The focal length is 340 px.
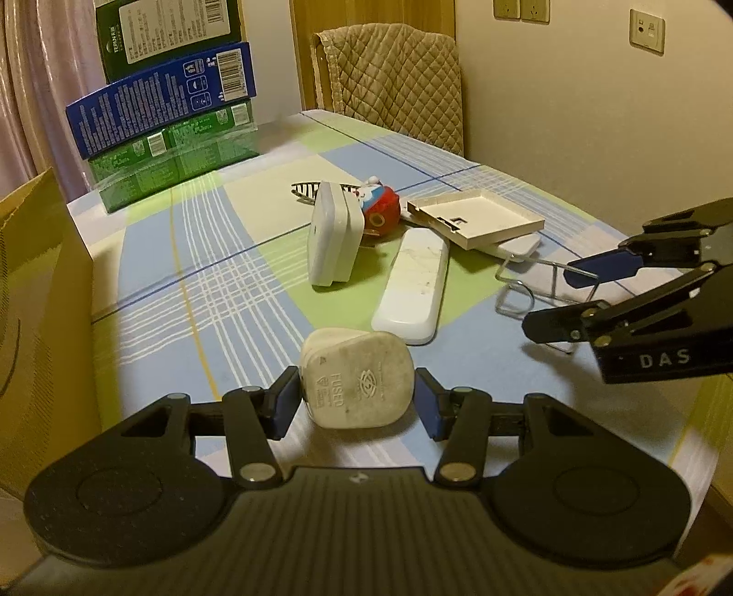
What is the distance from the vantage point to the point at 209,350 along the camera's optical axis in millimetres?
216

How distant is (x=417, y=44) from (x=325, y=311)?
77.8cm

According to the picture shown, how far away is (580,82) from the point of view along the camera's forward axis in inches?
22.25

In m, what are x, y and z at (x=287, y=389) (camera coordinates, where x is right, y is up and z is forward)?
(-0.026, -0.036, 0.121)

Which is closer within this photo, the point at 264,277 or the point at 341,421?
the point at 341,421

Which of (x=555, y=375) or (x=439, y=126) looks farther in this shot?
(x=439, y=126)

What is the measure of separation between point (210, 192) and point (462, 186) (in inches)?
12.60

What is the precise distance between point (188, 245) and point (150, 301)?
0.083 meters

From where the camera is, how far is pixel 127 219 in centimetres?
38.9

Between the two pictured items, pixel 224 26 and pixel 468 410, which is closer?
pixel 468 410

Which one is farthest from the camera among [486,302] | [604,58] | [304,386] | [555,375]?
[604,58]

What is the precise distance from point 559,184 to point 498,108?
0.271m

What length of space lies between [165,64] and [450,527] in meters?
0.529

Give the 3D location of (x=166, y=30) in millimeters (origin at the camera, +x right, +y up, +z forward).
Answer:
(-260, 351, 304)

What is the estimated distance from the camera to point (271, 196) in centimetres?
38.1

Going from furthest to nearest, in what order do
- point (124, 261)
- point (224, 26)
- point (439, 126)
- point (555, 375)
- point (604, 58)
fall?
point (439, 126) > point (604, 58) > point (224, 26) > point (124, 261) > point (555, 375)

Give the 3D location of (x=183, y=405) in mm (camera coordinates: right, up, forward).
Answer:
(-49, -32, 84)

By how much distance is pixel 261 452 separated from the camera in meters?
0.067

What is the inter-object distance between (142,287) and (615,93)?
3.012 feet

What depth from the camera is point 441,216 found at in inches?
11.05

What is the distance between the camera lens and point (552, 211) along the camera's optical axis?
317 millimetres

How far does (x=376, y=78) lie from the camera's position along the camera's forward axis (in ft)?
2.196

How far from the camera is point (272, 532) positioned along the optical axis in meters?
0.044
